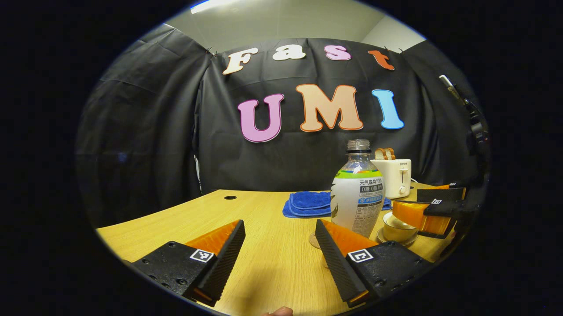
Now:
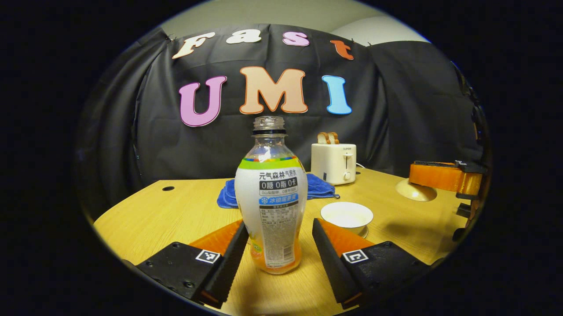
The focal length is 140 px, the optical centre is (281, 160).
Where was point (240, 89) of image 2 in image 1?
[298, 107]
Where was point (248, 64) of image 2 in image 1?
[302, 82]
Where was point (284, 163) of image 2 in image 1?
[374, 174]
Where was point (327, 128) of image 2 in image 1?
[382, 144]
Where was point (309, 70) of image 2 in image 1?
[359, 85]
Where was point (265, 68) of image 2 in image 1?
[318, 85]
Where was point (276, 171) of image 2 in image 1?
[370, 179]
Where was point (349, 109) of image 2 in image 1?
[401, 124]
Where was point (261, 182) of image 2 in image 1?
[361, 187]
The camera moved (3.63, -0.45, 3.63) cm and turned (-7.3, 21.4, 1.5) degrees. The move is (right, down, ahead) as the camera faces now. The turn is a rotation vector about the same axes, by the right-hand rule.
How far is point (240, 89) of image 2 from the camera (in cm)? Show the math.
In image 1: (298, 107)
Lens distortion: too large to triangulate
Depth ≈ 59.7 cm
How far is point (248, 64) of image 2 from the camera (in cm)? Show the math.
In image 1: (302, 82)
Lens distortion: too large to triangulate
Depth ≈ 58.3 cm
